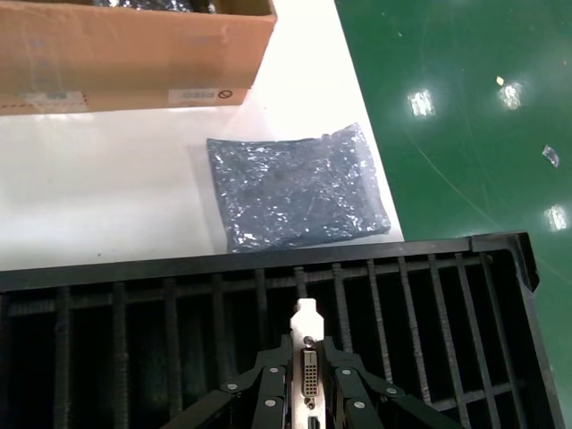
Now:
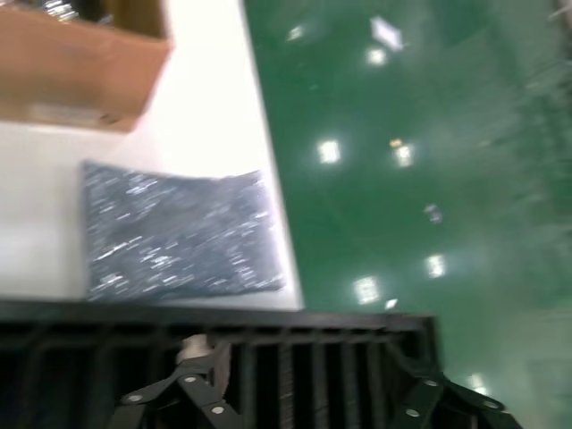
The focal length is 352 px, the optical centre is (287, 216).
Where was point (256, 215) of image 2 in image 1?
[357, 166]
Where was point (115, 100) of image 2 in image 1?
[230, 78]
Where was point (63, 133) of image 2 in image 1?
[190, 114]
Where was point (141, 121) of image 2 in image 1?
[251, 91]
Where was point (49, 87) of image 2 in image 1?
[181, 75]
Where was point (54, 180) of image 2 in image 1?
[189, 154]
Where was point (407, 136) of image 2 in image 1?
[516, 70]
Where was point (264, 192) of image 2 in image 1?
[362, 143]
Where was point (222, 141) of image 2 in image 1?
[321, 102]
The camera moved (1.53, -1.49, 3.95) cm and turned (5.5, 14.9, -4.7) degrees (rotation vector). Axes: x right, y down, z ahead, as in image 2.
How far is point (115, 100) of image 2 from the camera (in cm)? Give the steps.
Match in image 1: (230, 78)
Lens distortion: small
Corrected for the turn = (230, 78) rotated by (-5.5, -14.9, 4.7) degrees = (145, 99)
Parallax in x = 145 − 115 = 30 px
Pixels from centre = 145 − 287 = -142 px
Depth = (focal length × move right − pixels from centre × move ahead) / parallax = (352 × 1.53 − (-142) × 3.95) / 30 = (538.56 − (-560.9)) / 30 = 1099.46 / 30 = 36.6 cm
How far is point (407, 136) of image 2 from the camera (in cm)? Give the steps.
Match in image 1: (516, 70)
Lens distortion: small
Corrected for the turn = (516, 70) rotated by (-5.5, -14.9, 4.7) degrees = (406, 136)
Parallax in x = 406 − 407 = -1 px, too small to triangulate
Estimated depth ≈ 221.4 cm
